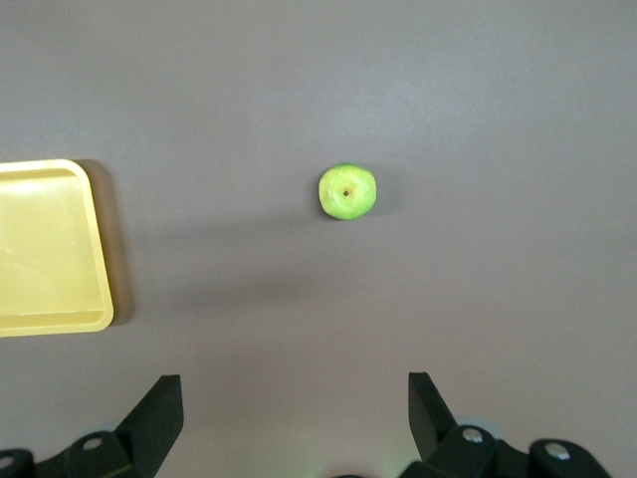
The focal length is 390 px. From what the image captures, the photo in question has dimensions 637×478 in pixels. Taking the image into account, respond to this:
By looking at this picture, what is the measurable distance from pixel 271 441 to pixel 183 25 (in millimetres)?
661

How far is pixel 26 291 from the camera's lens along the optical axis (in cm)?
60.7

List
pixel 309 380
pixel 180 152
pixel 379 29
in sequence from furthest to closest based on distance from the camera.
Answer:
pixel 309 380
pixel 180 152
pixel 379 29

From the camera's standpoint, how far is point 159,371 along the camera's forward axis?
0.635 metres

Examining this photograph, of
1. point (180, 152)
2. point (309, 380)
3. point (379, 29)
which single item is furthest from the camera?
point (309, 380)

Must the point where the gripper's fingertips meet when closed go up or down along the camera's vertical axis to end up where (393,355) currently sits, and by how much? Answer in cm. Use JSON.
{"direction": "down", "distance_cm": 12.3}

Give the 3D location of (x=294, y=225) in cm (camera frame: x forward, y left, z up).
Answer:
(57.5, 4.0, 2.2)

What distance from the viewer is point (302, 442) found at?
0.654 metres

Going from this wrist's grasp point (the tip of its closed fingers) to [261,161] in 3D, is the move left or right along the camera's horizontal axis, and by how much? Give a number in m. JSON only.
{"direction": "left", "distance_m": 0.075}

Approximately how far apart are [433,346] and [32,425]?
27.58 inches

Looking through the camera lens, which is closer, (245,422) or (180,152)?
(180,152)

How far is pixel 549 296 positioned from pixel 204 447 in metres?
0.621

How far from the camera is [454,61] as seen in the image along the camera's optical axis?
51.9cm

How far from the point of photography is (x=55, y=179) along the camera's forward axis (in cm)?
56.8

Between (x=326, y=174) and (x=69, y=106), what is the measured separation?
1.280 feet

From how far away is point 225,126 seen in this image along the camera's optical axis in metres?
0.549

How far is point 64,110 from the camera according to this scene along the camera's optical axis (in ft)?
1.809

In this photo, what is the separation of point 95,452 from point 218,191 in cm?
49.4

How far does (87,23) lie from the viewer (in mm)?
526

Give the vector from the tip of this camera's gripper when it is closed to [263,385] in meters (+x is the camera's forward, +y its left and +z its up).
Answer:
(0.470, 0.084, -0.180)

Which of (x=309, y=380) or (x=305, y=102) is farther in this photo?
(x=309, y=380)

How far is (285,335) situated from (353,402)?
16.3 cm

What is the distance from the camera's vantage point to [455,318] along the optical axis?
597mm

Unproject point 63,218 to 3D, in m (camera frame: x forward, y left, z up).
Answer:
(0.581, 0.392, 0.033)

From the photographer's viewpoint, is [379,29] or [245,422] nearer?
[379,29]

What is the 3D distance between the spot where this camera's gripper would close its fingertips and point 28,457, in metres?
0.091

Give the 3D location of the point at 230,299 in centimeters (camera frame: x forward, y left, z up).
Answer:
(60.4, 14.2, -9.2)
